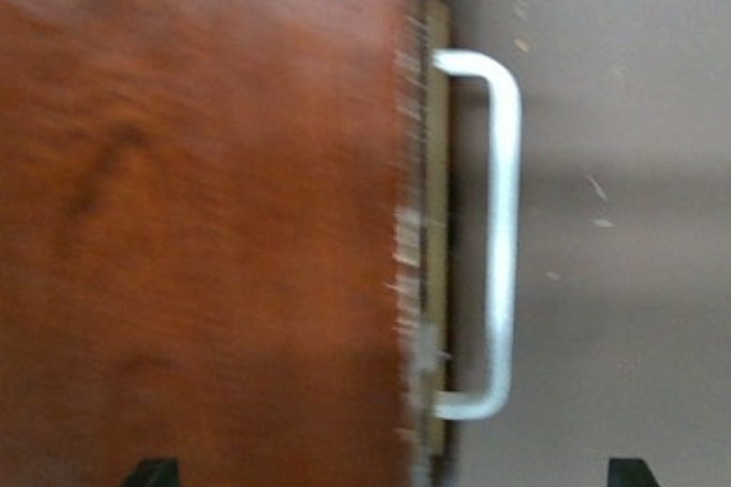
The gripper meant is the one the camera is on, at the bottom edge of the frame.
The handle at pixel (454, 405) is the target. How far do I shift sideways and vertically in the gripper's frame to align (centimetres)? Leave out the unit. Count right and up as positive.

1.7, -5.3

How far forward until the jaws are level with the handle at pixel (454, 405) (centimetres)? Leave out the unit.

18.5

